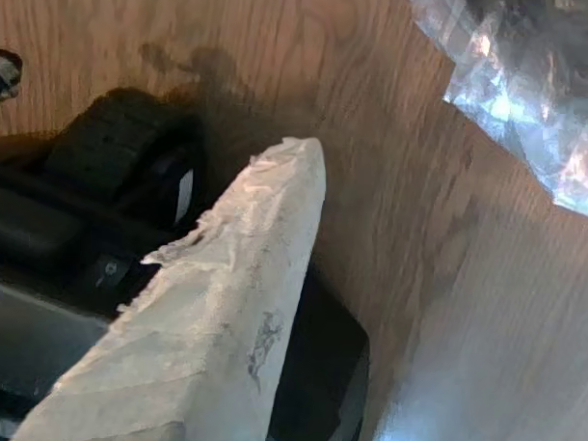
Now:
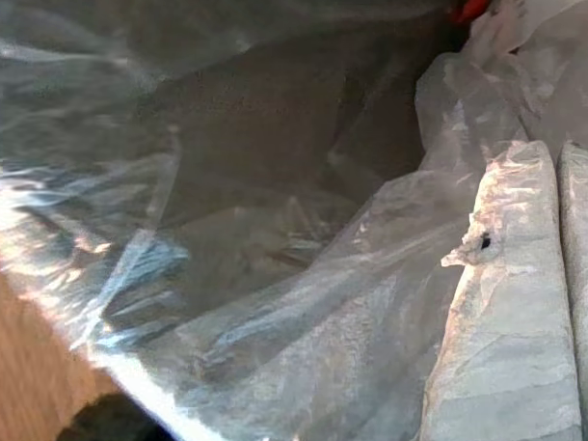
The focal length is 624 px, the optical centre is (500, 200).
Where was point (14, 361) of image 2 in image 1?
[46, 40]
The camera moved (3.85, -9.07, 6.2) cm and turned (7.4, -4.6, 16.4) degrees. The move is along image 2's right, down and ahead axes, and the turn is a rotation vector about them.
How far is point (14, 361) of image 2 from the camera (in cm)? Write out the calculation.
In image 1: (46, 40)
Lens distortion: too large to triangulate
Depth ≈ 51.0 cm
